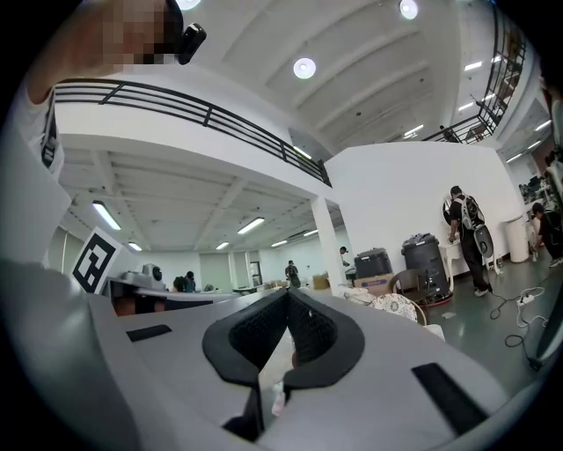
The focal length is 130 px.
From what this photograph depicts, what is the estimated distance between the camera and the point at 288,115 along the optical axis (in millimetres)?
3148

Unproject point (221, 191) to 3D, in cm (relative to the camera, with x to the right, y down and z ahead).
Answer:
(-110.6, -56.6, 209.7)

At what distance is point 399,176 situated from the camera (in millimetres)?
2117

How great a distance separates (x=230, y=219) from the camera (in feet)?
10.49

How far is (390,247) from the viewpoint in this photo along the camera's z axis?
7.239 ft

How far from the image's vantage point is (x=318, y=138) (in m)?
4.32

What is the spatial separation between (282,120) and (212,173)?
2892mm

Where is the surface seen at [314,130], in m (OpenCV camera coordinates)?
(1.049, -3.479, 4.265)

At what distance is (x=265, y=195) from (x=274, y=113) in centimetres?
246.5

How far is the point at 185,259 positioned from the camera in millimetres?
4604

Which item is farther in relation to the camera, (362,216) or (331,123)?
(331,123)

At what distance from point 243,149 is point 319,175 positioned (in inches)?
93.25

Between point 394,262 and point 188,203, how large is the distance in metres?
4.09

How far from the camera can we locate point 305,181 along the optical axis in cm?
228.4

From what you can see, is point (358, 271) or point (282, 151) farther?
point (282, 151)

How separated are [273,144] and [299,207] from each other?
1.63 metres

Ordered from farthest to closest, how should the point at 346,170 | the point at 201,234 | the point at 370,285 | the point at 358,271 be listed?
the point at 201,234, the point at 346,170, the point at 358,271, the point at 370,285

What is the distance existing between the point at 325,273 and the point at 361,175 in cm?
439.9

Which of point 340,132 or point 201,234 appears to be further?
point 340,132

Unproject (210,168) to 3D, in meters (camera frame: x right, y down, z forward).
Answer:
(-0.816, -0.607, 1.262)

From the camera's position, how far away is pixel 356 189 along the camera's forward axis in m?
2.78

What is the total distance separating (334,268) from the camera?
7.034ft

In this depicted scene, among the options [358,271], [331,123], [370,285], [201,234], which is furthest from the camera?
[331,123]
